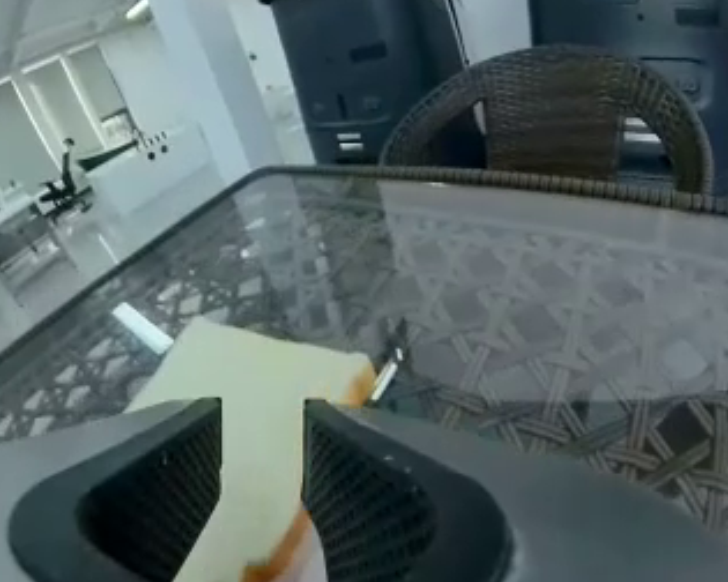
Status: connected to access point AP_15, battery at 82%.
Query: Please report the distance between the lens and the point at column 500, row 98. Report lengths in centimetres. Roughly is fine.
Result: Depth: 65 cm.
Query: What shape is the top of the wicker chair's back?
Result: Curved, like an arch
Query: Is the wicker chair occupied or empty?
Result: Empty
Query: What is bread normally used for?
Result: It is normally eaten as food, such as in toast or sandwiches.
Query: Which one is farther, camera-wise: the bread at pixel column 253, row 379 or the point at column 167, row 153?
Result: My answer is the point at column 167, row 153.
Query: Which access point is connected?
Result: The connected access point is AP_15.
